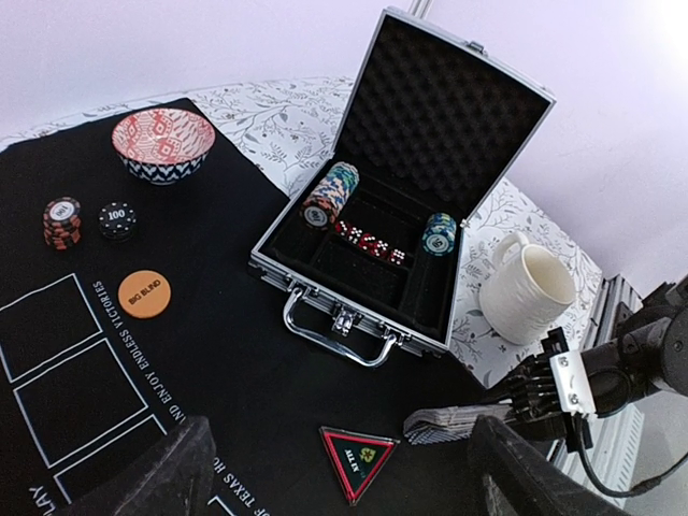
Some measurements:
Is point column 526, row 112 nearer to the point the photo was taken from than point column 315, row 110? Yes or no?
yes
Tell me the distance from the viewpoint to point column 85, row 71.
roughly 38.3cm
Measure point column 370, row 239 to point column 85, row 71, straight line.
roughly 45.8cm
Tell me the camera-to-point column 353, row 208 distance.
roughly 45.4cm
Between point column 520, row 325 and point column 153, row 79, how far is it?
roughly 61.9cm
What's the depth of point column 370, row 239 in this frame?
roughly 40.4cm
